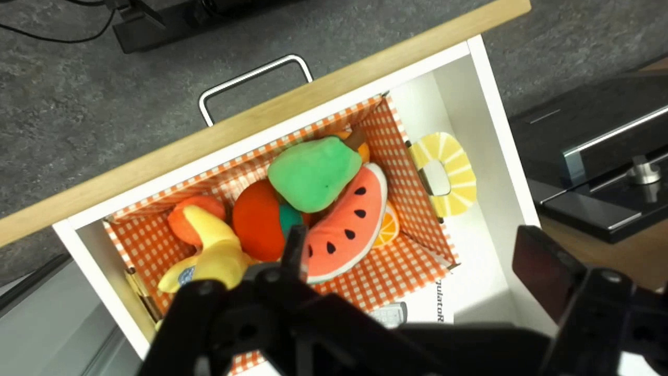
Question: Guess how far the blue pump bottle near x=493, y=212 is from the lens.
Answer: This image doesn't seem to have a blue pump bottle in it.

Question: Which is further into the scene, pixel x=47, y=153 or pixel x=31, y=293?
Answer: Ranking pixel x=47, y=153 and pixel x=31, y=293 by depth, the farther comes out as pixel x=47, y=153.

Question: Distance from camera to pixel x=459, y=78: does it exceed 7.2 inches? (yes/no)
Answer: yes

Question: Where in the image do you see the orange-white checked basket, and how far from the camera (in inches)?
Answer: x=397, y=266, 15.5 inches

